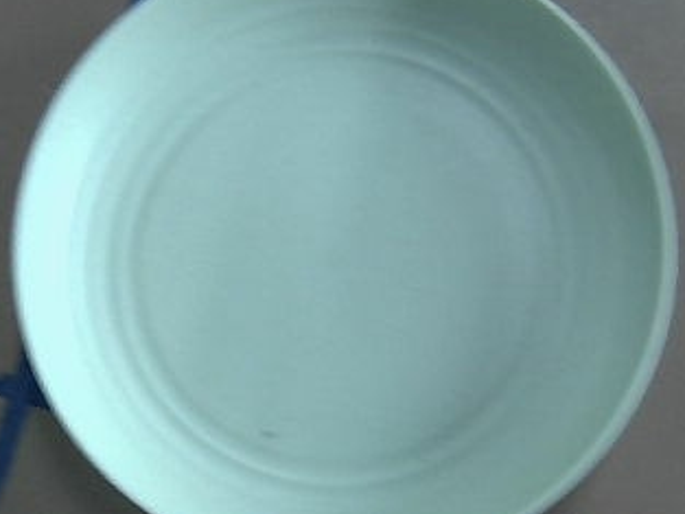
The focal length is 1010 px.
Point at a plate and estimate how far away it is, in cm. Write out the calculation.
Position in the image: (346, 230)
Edges: (14, 253), (675, 253)
Size in the image = 675 - 14 = 661 px
Real size ≈ 22.9 cm
Depth = focal length × real size / size in the image = 1010 × 22.9 / 661 = 35.0 cm
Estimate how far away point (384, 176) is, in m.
0.378
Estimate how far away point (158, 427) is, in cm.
36.5
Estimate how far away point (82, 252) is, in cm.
37.7
